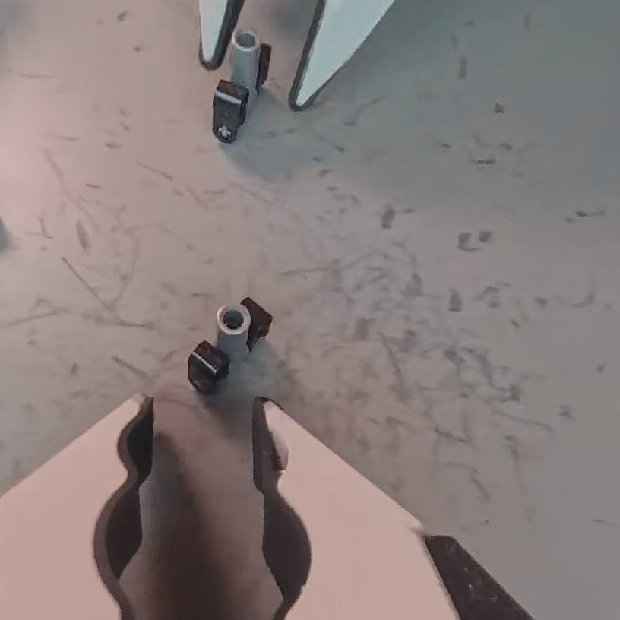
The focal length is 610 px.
Let me check the distance from the surface at (114, 530) to the surface at (129, 590).
2.0 inches
Estimate the real-world distance between the surface at (49, 524) and the surface at (287, 346).
3.6 inches
Estimate depth: the surface at (49, 524).
3.3 inches
Give me the depth of the surface at (63, 576).
2.9 inches
